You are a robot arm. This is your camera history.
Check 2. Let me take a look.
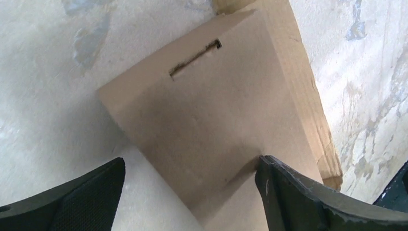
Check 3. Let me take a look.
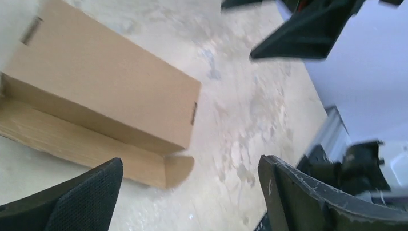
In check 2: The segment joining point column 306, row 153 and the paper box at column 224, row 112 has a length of 7.4 cm.
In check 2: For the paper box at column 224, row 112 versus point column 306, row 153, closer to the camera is the paper box at column 224, row 112.
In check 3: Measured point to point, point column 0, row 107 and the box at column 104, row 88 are 8.5 cm apart.
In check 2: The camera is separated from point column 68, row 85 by 13.9 cm.
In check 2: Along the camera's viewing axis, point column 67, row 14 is 13.1 cm out.
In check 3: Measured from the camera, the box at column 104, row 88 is 23.6 cm away.
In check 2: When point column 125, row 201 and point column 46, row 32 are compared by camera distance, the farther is point column 125, row 201.
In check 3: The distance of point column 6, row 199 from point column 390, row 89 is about 76.9 cm.
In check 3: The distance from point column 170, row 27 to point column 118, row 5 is 8.3 cm.
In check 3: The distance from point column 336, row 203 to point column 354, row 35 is 67.3 cm.
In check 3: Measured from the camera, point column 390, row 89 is 60.9 cm away.
